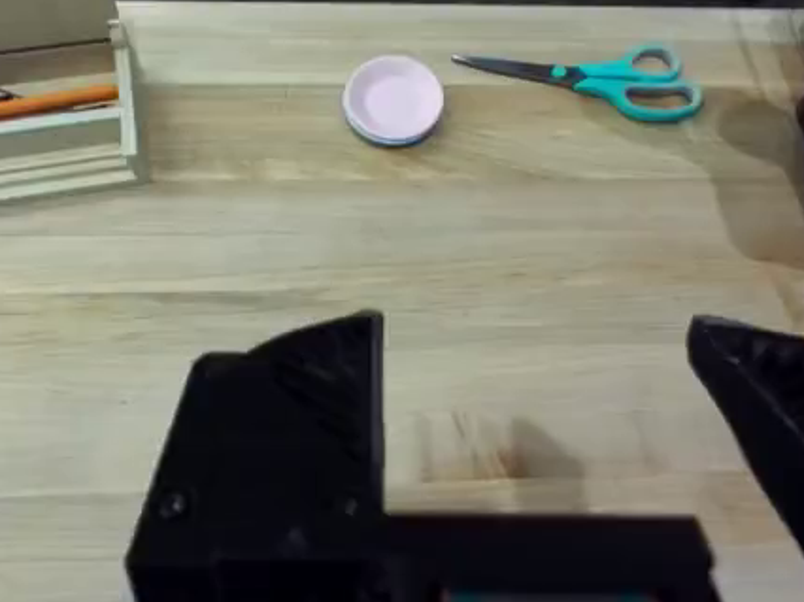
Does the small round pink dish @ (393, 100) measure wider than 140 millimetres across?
no
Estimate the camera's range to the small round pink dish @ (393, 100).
56.6 centimetres
